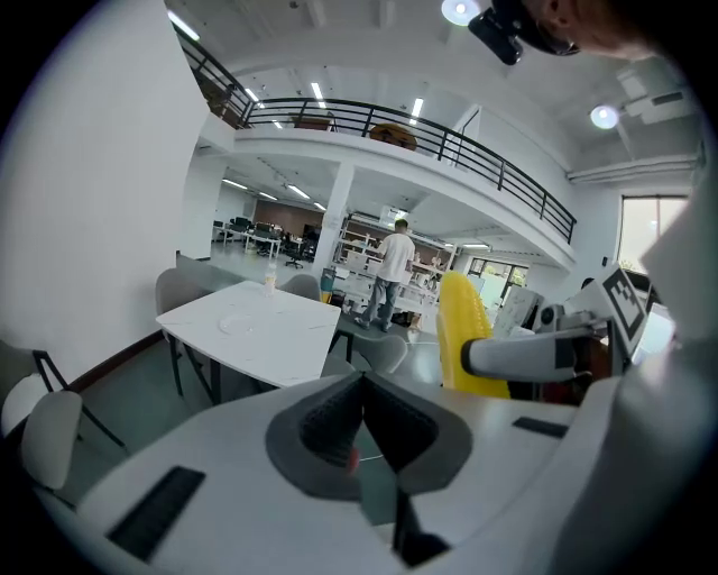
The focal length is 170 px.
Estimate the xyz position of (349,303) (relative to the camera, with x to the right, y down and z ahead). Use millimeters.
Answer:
(-186, 306, 3122)

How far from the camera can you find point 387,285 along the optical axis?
92.54 inches

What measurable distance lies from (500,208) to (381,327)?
299.3cm

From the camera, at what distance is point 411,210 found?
4.100 m

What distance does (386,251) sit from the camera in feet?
7.168

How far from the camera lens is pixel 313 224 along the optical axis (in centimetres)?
528.3

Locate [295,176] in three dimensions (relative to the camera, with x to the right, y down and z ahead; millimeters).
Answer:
(-1708, -2957, 3922)

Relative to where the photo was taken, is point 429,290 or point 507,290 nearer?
point 429,290

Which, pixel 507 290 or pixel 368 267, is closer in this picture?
pixel 368 267

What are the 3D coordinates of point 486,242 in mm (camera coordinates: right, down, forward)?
(3632, -1299, 4127)

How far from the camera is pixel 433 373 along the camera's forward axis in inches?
78.55

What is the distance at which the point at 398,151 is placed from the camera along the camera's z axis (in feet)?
7.131

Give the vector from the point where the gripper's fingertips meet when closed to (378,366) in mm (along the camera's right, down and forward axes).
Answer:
(102, 404, 811)

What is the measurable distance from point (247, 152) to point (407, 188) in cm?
317.1

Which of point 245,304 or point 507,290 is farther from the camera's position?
point 507,290

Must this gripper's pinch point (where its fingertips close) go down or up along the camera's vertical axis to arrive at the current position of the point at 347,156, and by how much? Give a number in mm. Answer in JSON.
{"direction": "up", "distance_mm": 2115}

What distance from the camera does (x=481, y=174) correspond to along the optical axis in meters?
2.383

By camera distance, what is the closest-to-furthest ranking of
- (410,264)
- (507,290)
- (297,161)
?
(410,264)
(297,161)
(507,290)

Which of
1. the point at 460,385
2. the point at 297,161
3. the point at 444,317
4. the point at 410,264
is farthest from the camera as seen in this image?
the point at 297,161

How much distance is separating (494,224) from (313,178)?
14.628 feet

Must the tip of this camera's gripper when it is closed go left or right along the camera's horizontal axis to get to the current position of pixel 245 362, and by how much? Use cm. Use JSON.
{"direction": "left", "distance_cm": 37.0}

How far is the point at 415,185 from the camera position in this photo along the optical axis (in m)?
2.455

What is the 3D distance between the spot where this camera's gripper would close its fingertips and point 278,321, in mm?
740

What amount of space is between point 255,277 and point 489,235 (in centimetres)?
566.0

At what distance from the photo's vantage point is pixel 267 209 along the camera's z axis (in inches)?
202.08

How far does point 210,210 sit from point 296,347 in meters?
5.072

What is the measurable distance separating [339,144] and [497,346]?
3.143 metres
